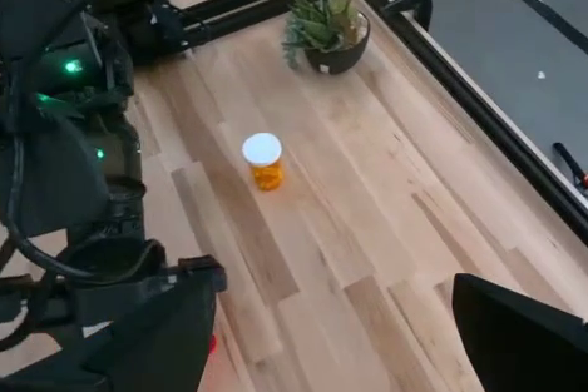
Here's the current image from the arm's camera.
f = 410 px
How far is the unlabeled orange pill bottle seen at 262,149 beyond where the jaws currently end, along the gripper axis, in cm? 38.0 cm.
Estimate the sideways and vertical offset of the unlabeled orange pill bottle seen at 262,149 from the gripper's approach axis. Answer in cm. Left 5.7 cm, then down 3.6 cm.
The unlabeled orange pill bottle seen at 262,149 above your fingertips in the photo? Yes.
